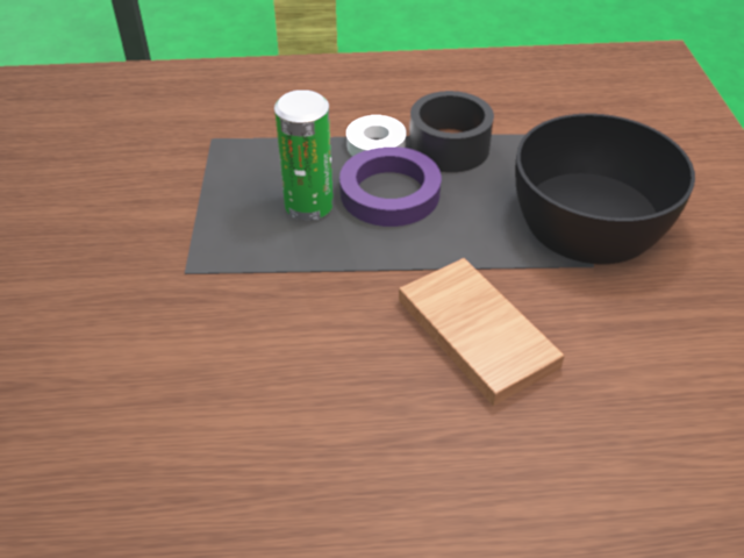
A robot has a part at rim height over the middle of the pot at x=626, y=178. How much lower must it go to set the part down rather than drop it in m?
0.068 meters
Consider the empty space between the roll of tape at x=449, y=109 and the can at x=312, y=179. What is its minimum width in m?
0.120 meters
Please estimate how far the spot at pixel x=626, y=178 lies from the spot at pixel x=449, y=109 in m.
0.222 meters
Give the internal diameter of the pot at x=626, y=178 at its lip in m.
0.170 meters
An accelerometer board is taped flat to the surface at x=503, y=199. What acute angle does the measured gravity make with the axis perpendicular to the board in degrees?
0 deg
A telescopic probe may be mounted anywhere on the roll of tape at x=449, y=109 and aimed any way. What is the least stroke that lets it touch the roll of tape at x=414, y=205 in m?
0.008 meters
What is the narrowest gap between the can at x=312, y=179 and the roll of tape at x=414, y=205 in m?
0.010 meters
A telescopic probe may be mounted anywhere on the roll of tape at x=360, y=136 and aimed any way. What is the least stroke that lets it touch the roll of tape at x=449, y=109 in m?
0.004 meters
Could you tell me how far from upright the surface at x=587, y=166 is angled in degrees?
23 deg
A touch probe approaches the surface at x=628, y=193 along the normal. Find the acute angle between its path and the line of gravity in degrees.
1 deg
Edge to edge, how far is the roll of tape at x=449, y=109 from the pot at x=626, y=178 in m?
0.059 meters
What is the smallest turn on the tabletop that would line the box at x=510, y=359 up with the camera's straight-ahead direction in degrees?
32 deg
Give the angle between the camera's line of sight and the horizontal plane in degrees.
46 deg
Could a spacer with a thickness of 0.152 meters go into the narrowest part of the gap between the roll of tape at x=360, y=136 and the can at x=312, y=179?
no
